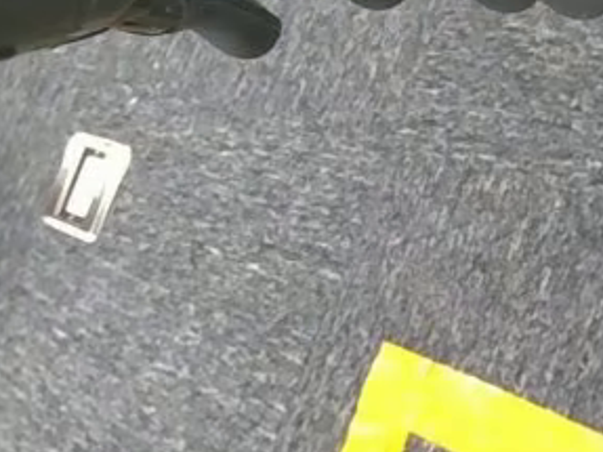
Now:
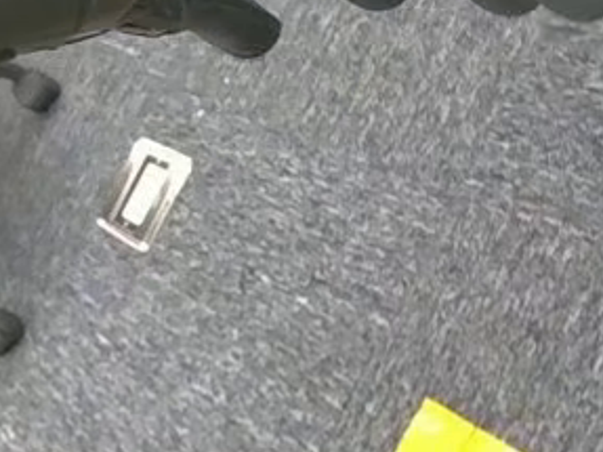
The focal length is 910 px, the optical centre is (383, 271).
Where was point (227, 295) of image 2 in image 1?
[180, 272]
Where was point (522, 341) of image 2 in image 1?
[469, 274]
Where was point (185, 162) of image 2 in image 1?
[124, 150]
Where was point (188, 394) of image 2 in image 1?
[151, 373]
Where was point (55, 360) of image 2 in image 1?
[14, 361]
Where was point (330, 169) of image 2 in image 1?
[268, 137]
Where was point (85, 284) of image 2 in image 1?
[36, 282]
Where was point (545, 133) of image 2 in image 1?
[470, 75]
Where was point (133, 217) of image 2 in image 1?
[77, 210]
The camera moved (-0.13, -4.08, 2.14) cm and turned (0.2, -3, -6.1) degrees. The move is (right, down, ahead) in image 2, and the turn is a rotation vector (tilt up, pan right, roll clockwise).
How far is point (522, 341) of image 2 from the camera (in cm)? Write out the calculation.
Same point in image 1: (469, 274)
Lens distortion: small
With the camera's turn undone = (469, 274) rotated by (-0.2, 3, 6.1) degrees = (516, 289)
Disparity in y = 289 − 341 = -52 px
Pixels from centre = 289 − 271 = 18 px
Depth = (focal length × move down − pixels from centre × move ahead) ÷ disparity = (910 × (-4.08) − 18 × 2.14) ÷ (-52) = (-3712.8 − 38.52) ÷ (-52) = -3751.32 ÷ (-52) = 72.1 cm
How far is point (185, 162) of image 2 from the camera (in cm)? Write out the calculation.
Same point in image 1: (124, 150)
Lens distortion: small
With the camera's turn undone = (124, 150) rotated by (-0.2, 3, 6.1) degrees = (189, 131)
Disparity in y = 131 − 162 = -31 px
Pixels from centre = 131 − 271 = -140 px
Depth = (focal length × move down − pixels from centre × move ahead) ÷ disparity = (910 × (-4.08) − (-140) × 2.14) ÷ (-31) = (-3712.8 − (-299.6)) ÷ (-31) = -3413.2 ÷ (-31) = 110.1 cm
